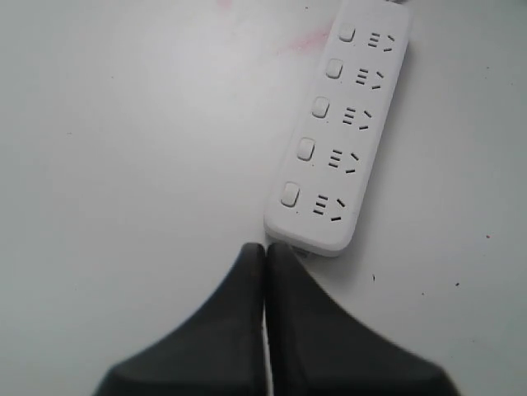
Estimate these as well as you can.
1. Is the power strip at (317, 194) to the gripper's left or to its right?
right
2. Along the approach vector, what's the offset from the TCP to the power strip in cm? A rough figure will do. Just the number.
19
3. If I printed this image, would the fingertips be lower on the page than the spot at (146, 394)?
no
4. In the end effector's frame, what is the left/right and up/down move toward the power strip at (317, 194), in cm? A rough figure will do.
right: 4 and down: 5
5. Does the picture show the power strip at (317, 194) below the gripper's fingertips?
no
